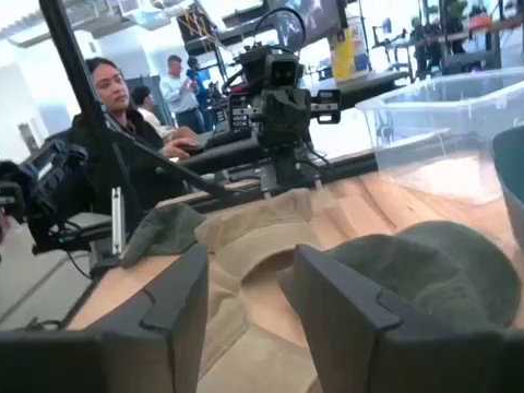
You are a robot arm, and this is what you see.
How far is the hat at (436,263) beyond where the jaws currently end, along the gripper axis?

around 18.7 cm

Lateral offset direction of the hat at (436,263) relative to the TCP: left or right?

right

